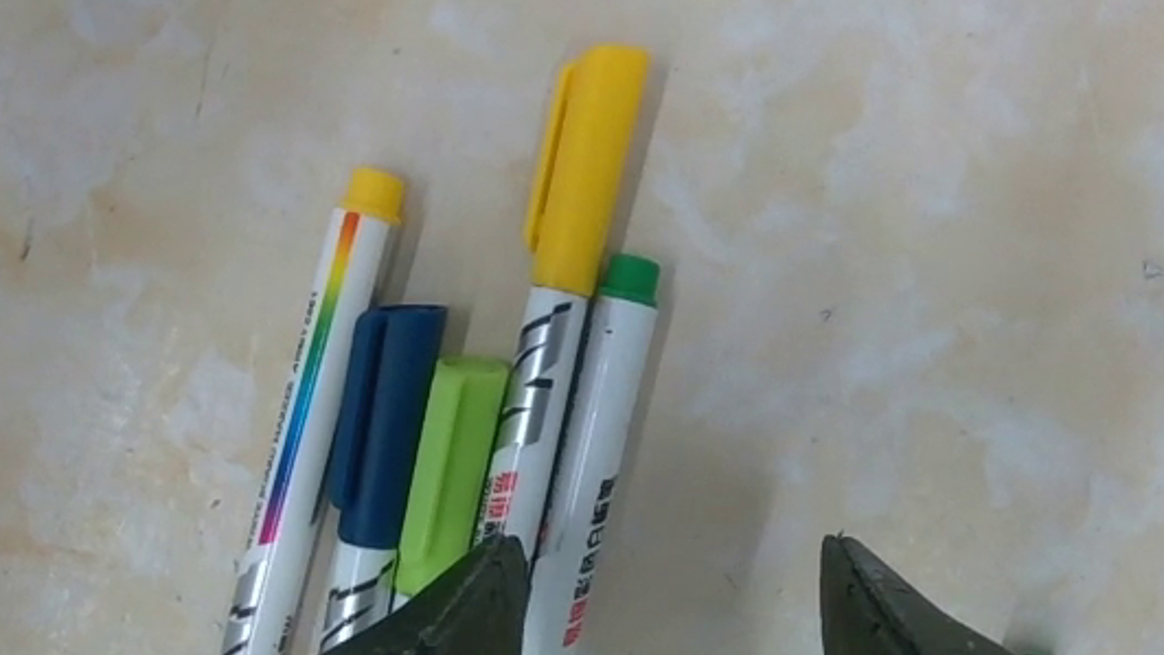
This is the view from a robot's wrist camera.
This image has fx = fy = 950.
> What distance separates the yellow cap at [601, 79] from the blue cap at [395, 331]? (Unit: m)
0.053 metres
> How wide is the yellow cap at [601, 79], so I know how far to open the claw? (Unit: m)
0.014 metres
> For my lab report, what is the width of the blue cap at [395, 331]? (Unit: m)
0.013 metres
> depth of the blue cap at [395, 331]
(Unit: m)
0.154 metres
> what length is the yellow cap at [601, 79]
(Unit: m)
0.040 metres
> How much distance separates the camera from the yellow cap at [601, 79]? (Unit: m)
0.156 metres
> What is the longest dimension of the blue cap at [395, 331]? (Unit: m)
0.040 metres
